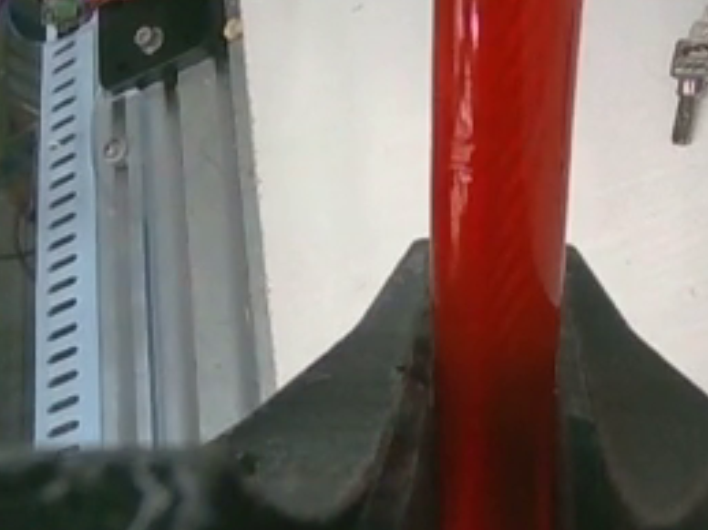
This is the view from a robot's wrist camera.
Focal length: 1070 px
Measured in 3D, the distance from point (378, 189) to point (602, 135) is 10 centimeters.
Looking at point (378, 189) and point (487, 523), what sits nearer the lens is point (487, 523).
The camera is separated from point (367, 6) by 46 centimeters.
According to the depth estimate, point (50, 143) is 55 centimeters from the camera.
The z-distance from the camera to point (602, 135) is 38 centimeters.
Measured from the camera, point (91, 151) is 53 centimeters away.
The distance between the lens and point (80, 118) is 54 centimeters.
